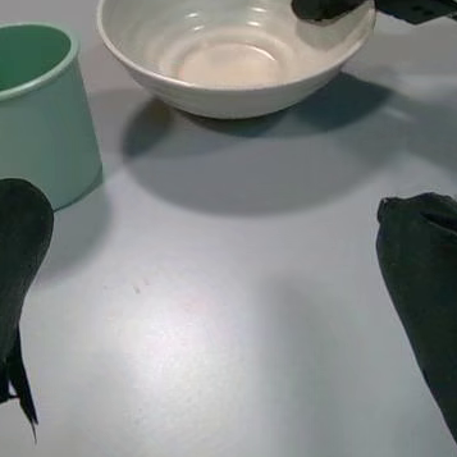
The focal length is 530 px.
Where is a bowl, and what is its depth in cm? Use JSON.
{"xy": [199, 22], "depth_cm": 38.2}
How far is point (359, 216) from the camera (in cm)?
26.9
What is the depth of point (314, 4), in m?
0.330
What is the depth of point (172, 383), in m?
0.215
